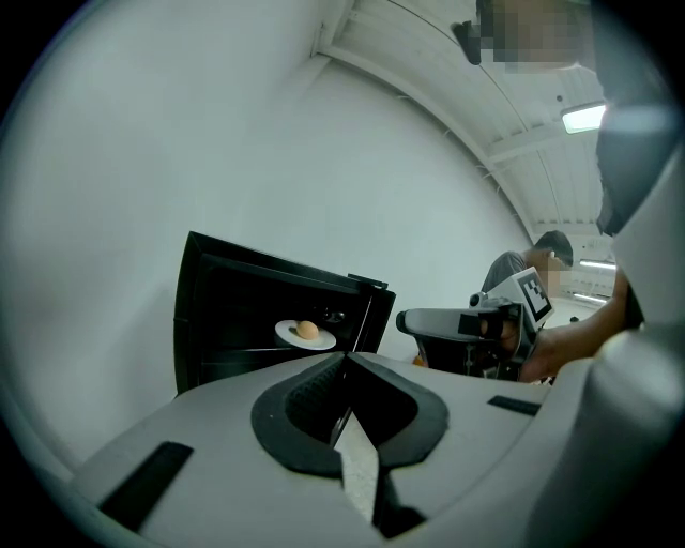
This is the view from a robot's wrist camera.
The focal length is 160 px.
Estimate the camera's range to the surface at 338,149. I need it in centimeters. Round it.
That's 91 cm.
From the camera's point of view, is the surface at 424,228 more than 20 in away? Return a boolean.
true
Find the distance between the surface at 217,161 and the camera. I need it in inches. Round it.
The surface at 217,161 sits about 25 in away.
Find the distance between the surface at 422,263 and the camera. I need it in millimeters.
It's 1232 mm away.
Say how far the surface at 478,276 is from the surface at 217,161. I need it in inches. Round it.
Estimated: 99 in.
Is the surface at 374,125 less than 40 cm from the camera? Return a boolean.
false
